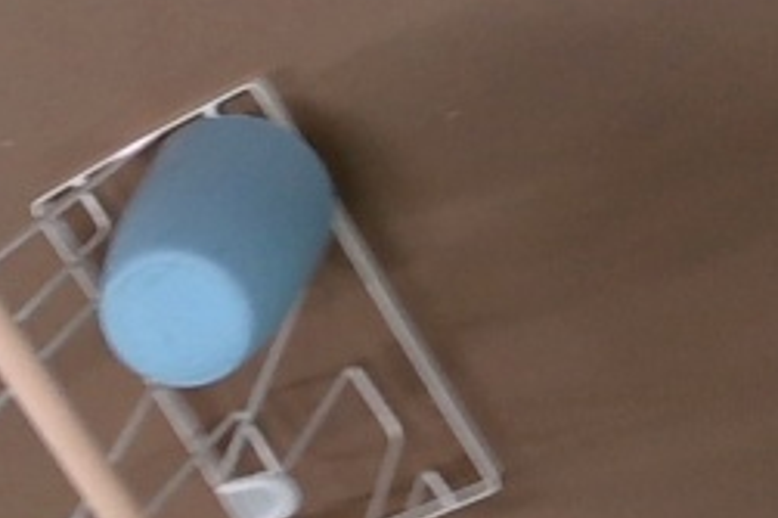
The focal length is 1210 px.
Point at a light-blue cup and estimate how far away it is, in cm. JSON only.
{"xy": [218, 243], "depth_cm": 41.3}
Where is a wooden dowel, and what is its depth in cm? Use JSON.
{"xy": [79, 457], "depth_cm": 38.9}
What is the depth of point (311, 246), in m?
0.487
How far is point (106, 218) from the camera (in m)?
0.569
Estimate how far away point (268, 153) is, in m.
0.492
